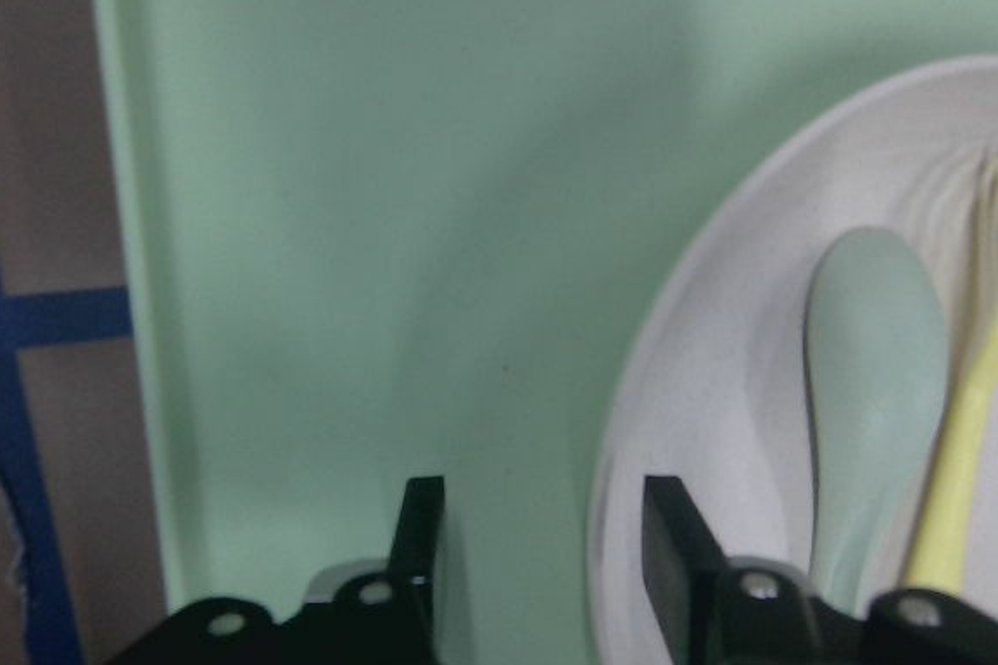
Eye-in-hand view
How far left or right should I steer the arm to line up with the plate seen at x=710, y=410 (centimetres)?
Right: 3.8 centimetres

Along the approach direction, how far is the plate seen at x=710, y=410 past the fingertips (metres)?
0.030 metres

